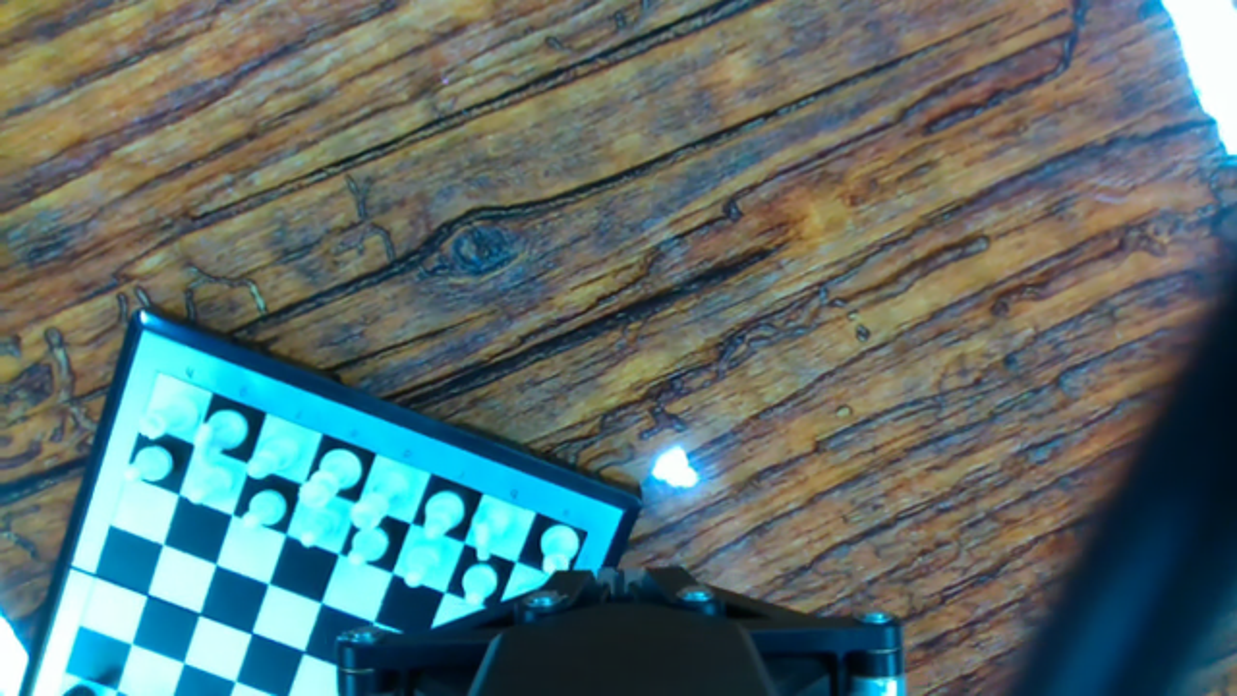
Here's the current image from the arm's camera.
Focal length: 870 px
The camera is 35 centimeters above the table.
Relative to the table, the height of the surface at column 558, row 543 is 2 centimeters.
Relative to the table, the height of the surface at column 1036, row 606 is 0 centimeters.
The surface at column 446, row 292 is 0 centimeters above the table.
